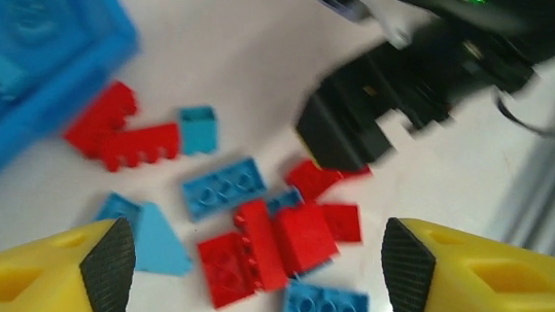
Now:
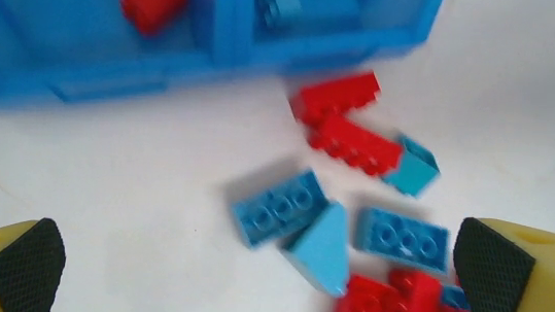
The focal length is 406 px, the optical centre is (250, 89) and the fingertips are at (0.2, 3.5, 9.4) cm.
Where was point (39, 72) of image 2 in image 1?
out of view
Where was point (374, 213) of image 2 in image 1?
[186, 188]
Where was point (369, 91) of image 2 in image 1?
[126, 97]
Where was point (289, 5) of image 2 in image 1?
[13, 75]
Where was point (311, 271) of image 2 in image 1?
[154, 271]
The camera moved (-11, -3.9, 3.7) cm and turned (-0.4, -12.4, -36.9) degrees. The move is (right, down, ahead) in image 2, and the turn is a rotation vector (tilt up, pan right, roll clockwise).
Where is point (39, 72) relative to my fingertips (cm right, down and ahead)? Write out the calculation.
In image 1: out of view, so can't triangulate
Estimated depth ≈ 24.0 cm
Right of the camera = (x - centre x) × depth / focal length = (39 - 250) × 24.0 / 406 = -12.5 cm
Down from the camera = (y - centre y) × depth / focal length = (72 - 89) × 24.0 / 406 = -1.0 cm
Offset = (right, down, depth) - fingertips = (-12.5, -1.0, 24.0) - (0.2, 3.5, 9.4) = (-12.7, -4.5, 14.6) cm
Between the fingers? no
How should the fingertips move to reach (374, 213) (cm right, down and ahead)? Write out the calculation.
In image 1: (186, 188)
Lens distortion: small
Corrected for the turn = (186, 188) rotated by (0.4, 12.4, 36.9) degrees = (224, 153)
Parallax in x = 224 - 374 = -150 px
Pixels from centre = 224 - 250 = -26 px
Depth = (focal length × move right - pixels from centre × move ahead) / parallax = (406 × (-11) - (-26) × 3.7) / (-150) = (-4466 - (-96.2)) / (-150) = -4369.8 / (-150) = 29.1 cm
Right of the camera = (x - centre x) × depth / focal length = (374 - 250) × 29.1 / 406 = 8.9 cm
Down from the camera = (y - centre y) × depth / focal length = (213 - 89) × 29.1 / 406 = 8.9 cm
Offset = (right, down, depth) - fingertips = (8.9, 8.9, 29.1) - (0.2, 3.5, 9.4) = (8.7, 5.4, 19.7) cm
Between the fingers? no
